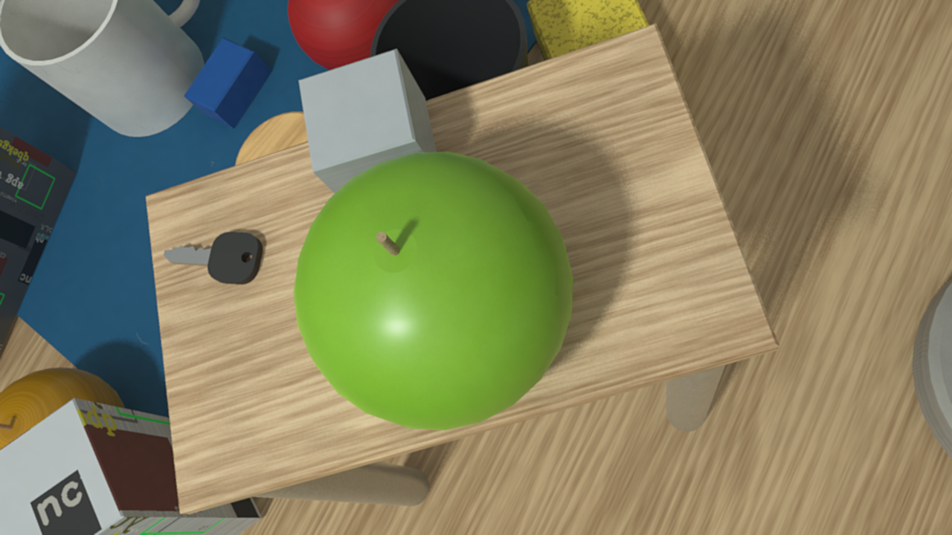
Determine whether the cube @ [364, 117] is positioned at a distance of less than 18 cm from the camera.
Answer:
no
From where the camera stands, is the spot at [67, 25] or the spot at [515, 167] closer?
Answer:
the spot at [515, 167]
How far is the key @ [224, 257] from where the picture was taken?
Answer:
28.4 cm
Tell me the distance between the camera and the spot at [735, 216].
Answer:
46.0 cm
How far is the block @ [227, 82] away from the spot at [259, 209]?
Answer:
27.2 cm
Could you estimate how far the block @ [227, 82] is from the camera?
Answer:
53.0 cm
